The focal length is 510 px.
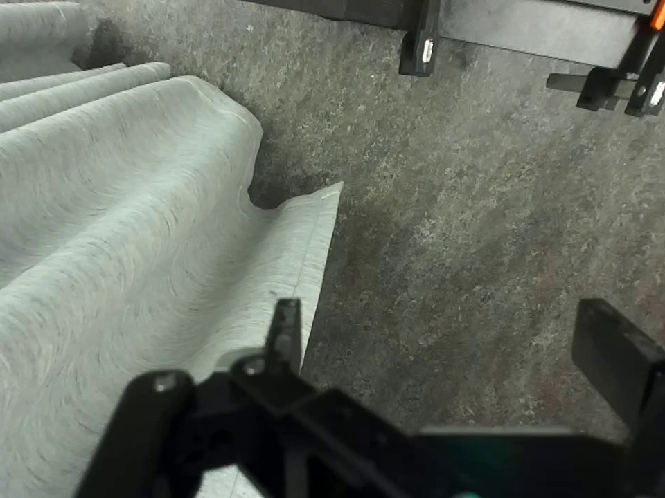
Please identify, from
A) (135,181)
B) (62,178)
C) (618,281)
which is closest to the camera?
(62,178)

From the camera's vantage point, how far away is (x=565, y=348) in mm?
1570

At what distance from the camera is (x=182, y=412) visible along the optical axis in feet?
0.332

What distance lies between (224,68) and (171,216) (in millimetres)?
754

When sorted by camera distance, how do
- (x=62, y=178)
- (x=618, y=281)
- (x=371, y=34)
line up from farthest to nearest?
(x=618, y=281)
(x=371, y=34)
(x=62, y=178)

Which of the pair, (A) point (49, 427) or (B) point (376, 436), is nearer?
(B) point (376, 436)

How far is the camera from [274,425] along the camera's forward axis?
0.098 meters

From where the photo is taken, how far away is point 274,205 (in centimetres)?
144.9

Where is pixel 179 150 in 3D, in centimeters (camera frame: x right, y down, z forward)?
(-27.3, -17.6, 91.0)

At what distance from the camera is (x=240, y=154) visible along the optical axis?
42.66 inches

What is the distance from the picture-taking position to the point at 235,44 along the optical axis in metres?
1.297

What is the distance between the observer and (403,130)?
1.351 metres

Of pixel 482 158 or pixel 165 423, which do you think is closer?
pixel 165 423

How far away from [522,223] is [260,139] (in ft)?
2.514

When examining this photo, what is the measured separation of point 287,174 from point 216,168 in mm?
522

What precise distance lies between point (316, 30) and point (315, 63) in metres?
0.078

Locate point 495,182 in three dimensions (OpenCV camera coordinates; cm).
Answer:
(44.7, -18.3, 138.8)

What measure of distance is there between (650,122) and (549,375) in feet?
2.632

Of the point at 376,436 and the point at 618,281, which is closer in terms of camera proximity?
the point at 376,436

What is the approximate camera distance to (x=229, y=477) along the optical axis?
0.439 m

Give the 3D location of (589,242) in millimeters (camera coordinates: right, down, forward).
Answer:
(729, -19, 1436)

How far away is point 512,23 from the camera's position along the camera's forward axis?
1.006 meters

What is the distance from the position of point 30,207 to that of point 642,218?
4.765 ft
